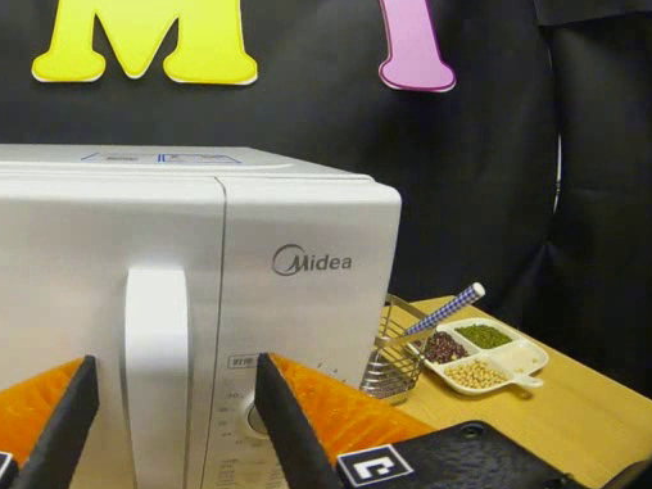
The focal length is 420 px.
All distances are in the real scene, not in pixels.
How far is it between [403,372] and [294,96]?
454mm

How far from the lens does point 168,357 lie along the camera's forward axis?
4.43 inches

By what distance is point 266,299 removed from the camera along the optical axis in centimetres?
14.9

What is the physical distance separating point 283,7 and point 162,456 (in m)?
0.660

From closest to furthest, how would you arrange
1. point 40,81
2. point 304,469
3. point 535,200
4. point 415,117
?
1. point 304,469
2. point 40,81
3. point 415,117
4. point 535,200

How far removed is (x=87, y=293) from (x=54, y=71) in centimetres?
50.1

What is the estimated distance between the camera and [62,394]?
10.1cm

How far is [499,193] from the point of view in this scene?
2.649 feet

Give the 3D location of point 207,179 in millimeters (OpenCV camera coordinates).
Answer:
(-42, -27, 140)

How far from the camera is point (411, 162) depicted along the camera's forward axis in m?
0.696

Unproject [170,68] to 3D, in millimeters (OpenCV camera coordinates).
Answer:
(-209, -281, 495)

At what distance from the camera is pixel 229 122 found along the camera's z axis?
0.549 m

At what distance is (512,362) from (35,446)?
18.13 inches

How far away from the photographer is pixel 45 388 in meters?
0.103

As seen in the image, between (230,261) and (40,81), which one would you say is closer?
(230,261)

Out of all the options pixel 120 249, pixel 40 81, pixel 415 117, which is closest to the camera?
pixel 120 249

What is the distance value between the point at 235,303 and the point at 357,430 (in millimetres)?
69

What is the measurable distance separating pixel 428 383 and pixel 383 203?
12.63 inches

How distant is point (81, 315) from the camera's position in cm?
12.5

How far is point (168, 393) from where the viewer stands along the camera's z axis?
11.7 centimetres

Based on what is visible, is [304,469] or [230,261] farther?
[230,261]

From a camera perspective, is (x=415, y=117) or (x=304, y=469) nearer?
(x=304, y=469)

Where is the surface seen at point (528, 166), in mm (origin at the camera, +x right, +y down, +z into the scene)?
(464, -166, 826)
